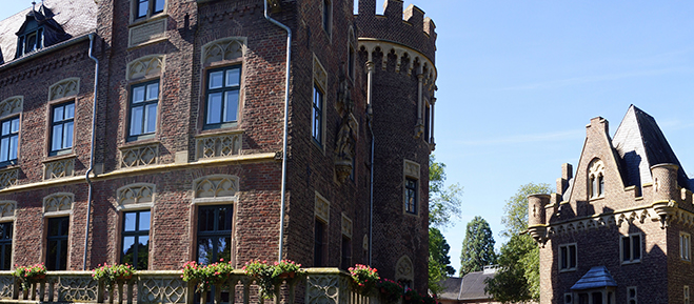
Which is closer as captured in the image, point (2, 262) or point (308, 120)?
point (308, 120)

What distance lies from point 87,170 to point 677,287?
89.4ft

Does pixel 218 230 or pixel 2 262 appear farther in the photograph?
pixel 2 262

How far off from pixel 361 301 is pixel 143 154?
25.1 feet

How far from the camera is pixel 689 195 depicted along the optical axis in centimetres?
3730

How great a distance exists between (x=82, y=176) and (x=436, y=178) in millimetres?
39538

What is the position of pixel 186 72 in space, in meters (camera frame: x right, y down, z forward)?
(-4.37, -2.17, 21.14)

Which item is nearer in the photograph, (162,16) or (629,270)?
(162,16)

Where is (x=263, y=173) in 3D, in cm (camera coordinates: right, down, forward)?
(-211, 54, 1949)

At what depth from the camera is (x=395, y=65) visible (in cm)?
3272

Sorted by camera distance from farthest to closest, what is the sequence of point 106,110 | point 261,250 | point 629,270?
1. point 629,270
2. point 106,110
3. point 261,250

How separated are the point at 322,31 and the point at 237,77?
11.6ft

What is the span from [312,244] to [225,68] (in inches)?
208

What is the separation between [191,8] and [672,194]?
983 inches

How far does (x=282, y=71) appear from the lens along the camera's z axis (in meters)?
19.9

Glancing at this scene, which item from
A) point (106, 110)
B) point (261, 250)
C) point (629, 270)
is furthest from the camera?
point (629, 270)

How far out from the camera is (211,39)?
21.1 meters

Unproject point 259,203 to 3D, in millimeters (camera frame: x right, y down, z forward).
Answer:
(-2207, 1308, 19344)

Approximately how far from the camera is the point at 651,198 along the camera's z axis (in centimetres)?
3652

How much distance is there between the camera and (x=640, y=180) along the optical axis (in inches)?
1495

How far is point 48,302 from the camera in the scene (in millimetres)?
20467

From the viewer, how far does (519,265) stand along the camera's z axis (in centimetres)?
4843

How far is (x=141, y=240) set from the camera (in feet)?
69.3
